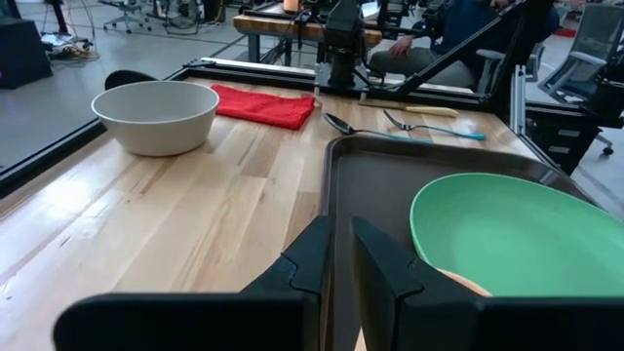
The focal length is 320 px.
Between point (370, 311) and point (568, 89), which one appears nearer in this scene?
point (370, 311)

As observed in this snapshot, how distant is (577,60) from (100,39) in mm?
5715

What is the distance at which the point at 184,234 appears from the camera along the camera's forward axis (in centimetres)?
33.3

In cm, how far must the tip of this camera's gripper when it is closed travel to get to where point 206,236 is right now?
25.9

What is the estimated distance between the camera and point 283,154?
0.496 meters

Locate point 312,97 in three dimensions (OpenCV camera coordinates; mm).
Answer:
(-4, -175, 680)

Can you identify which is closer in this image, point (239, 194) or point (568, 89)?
point (239, 194)

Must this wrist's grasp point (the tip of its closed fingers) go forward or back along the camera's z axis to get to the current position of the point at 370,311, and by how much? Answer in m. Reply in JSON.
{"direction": "back", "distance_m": 0.025}

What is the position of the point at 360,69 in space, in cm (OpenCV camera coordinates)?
(11.1, -26.3, 76.2)

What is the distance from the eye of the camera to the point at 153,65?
3.583 metres

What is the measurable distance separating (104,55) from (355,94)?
4.328 m

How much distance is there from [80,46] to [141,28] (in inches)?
57.30

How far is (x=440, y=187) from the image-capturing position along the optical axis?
0.384 m

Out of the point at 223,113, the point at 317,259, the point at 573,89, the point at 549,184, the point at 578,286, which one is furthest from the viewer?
the point at 573,89

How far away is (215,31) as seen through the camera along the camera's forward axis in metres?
5.351

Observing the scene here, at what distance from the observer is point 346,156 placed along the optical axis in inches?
19.93

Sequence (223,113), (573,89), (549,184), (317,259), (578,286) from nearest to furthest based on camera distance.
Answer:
1. (317,259)
2. (578,286)
3. (549,184)
4. (223,113)
5. (573,89)

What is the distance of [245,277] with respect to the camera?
294mm

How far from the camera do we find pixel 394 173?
1.562 ft

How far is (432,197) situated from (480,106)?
0.491 metres

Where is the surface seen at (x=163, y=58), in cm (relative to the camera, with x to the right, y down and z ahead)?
(-184.6, -146.1, 383.3)

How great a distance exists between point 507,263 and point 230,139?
0.418m

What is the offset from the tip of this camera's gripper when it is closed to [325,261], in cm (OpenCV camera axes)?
(-0.7, 0.1, -3.4)

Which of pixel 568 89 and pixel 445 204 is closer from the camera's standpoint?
pixel 445 204

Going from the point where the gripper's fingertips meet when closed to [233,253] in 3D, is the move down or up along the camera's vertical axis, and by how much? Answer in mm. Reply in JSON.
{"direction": "down", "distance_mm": 56}

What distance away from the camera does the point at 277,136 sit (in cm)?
54.3

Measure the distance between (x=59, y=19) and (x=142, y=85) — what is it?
4914 millimetres
